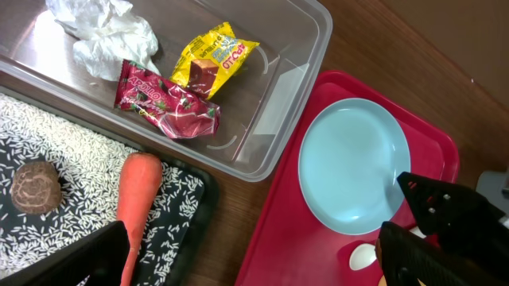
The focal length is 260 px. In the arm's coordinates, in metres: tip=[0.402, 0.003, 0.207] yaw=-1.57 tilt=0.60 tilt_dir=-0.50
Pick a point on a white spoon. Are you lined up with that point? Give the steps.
White spoon: at (363, 257)
Going straight down, the gripper lands at: (195, 182)
Error right in the image ≈ 0.230 m
Error up in the image ≈ -0.108 m
Image right, in the arm's axes = (cos(yaw), sin(yaw)) = (cos(-1.57), sin(-1.57)) = (0.001, -1.000)
Image up, in the arm's axes = (-sin(yaw), cos(yaw)) = (1.000, 0.001)
Move = error right * image right + error up * image up = 0.230 * (0.001, -1.000) + (-0.108) * (1.000, 0.001) = (-0.108, -0.230) m
New position = tip + move = (0.402, 0.003) + (-0.108, -0.230) = (0.294, -0.227) m
Distance to move = sqrt((-0.108)^2 + (-0.230)^2) = 0.254 m
Lined up (within 0.02 m)? 0.254 >= 0.02, so no
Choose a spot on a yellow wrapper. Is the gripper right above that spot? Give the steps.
Yellow wrapper: at (216, 52)
Going straight down, the gripper lands at: (195, 182)
Error right in the image ≈ 0.015 m
Error up in the image ≈ 0.141 m
Image right, in the arm's axes = (cos(yaw), sin(yaw)) = (cos(-1.57), sin(-1.57)) = (0.001, -1.000)
Image up, in the arm's axes = (-sin(yaw), cos(yaw)) = (1.000, 0.001)
Move = error right * image right + error up * image up = 0.015 * (0.001, -1.000) + 0.141 * (1.000, 0.001) = (0.141, -0.015) m
New position = tip + move = (0.402, 0.003) + (0.141, -0.015) = (0.543, -0.012) m
Distance to move = sqrt(0.141^2 + (-0.015)^2) = 0.142 m
Lined up (within 0.02 m)? 0.142 >= 0.02, so no
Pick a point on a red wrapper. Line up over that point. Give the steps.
Red wrapper: at (184, 115)
Going straight down, the gripper lands at: (195, 182)
Error right in the image ≈ -0.016 m
Error up in the image ≈ 0.071 m
Image right, in the arm's axes = (cos(yaw), sin(yaw)) = (cos(-1.57), sin(-1.57)) = (0.001, -1.000)
Image up, in the arm's axes = (-sin(yaw), cos(yaw)) = (1.000, 0.001)
Move = error right * image right + error up * image up = -0.016 * (0.001, -1.000) + 0.071 * (1.000, 0.001) = (0.071, 0.016) m
New position = tip + move = (0.402, 0.003) + (0.071, 0.016) = (0.473, 0.019) m
Distance to move = sqrt(0.071^2 + 0.016^2) = 0.073 m
Already lined up (within 0.02 m)? 0.073 >= 0.02, so no
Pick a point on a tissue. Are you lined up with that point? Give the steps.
Tissue: at (115, 35)
Going straight down, the gripper lands at: (195, 182)
Error right in the image ≈ -0.083 m
Error up in the image ≈ 0.145 m
Image right, in the arm's axes = (cos(yaw), sin(yaw)) = (cos(-1.57), sin(-1.57)) = (0.001, -1.000)
Image up, in the arm's axes = (-sin(yaw), cos(yaw)) = (1.000, 0.001)
Move = error right * image right + error up * image up = -0.083 * (0.001, -1.000) + 0.145 * (1.000, 0.001) = (0.145, 0.083) m
New position = tip + move = (0.402, 0.003) + (0.145, 0.083) = (0.547, 0.086) m
Distance to move = sqrt(0.145^2 + 0.083^2) = 0.167 m
Lined up (within 0.02 m)? 0.167 >= 0.02, so no
